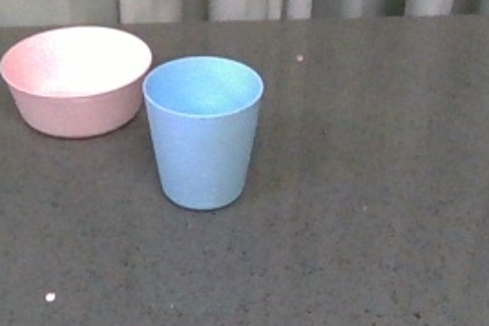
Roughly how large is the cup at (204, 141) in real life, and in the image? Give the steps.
True size ≈ 10.4 cm
Opposite edges: (204, 57), (204, 208)
Apparent size = 208 - 57 = 151 px
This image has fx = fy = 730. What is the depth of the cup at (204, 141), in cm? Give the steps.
Distance = focal length · true size / apparent size = 730 · 10.4 / 151 = 50.3 cm
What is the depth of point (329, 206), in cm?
49.3
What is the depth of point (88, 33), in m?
0.63
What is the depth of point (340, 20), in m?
0.75
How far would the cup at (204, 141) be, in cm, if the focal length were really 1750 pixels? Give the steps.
Distance = focal length · true size / apparent size = 1750 · 10.4 / 151 = 120.5 cm
